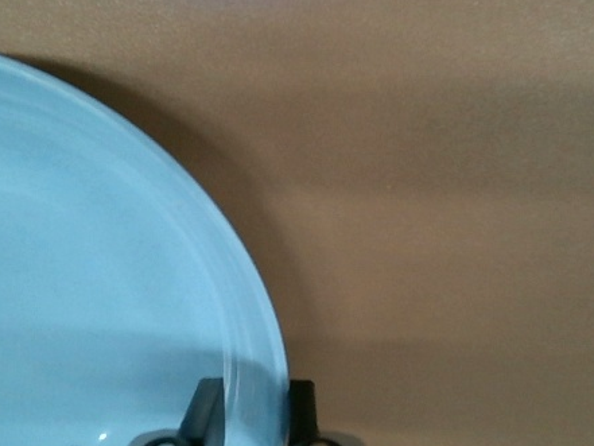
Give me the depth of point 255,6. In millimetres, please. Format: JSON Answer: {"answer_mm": 142}
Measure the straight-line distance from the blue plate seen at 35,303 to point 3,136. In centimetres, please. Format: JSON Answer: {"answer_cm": 5.3}
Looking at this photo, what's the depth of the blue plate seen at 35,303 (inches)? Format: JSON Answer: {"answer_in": 6.4}
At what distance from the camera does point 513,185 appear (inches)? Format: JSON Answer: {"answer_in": 6.2}
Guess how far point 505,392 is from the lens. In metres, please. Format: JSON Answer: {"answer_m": 0.178}
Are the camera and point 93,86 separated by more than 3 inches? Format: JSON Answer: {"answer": true}
